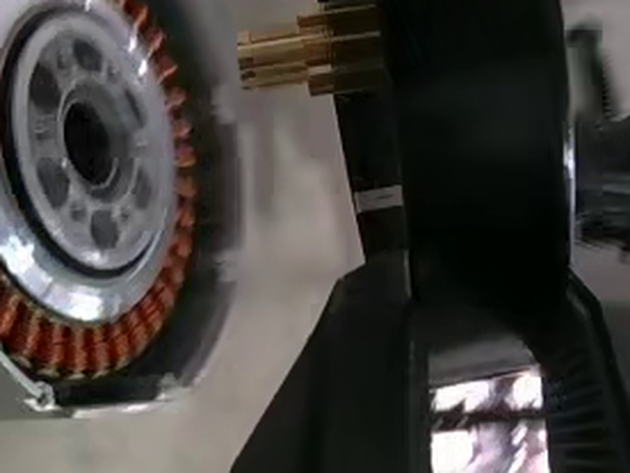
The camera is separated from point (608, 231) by 29.5cm.
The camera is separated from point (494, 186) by 7.7cm.
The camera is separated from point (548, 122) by 7.5cm.
